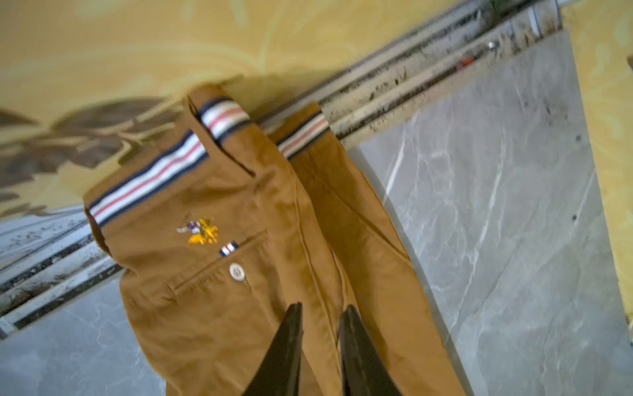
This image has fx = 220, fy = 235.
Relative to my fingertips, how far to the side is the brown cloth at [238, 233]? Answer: 0.067 meters to the left to line up with the brown cloth at [238, 233].
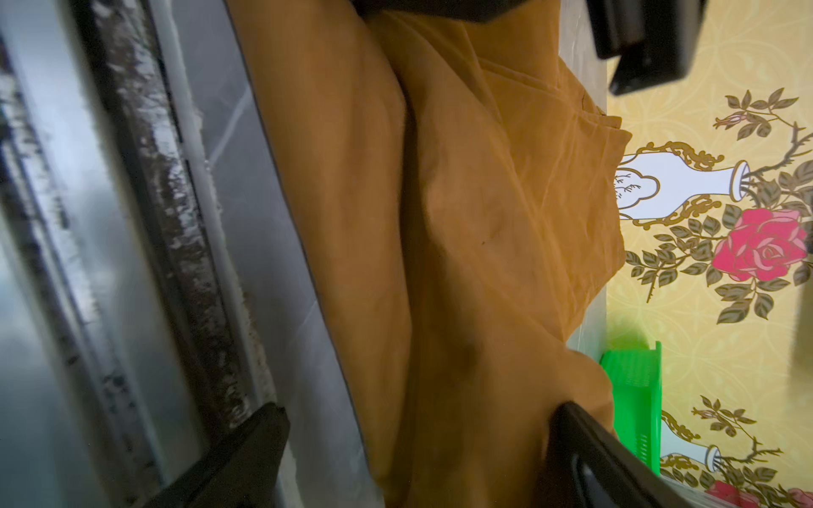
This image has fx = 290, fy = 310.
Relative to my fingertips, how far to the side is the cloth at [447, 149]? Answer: 0.011 meters to the right to line up with the cloth at [447, 149].
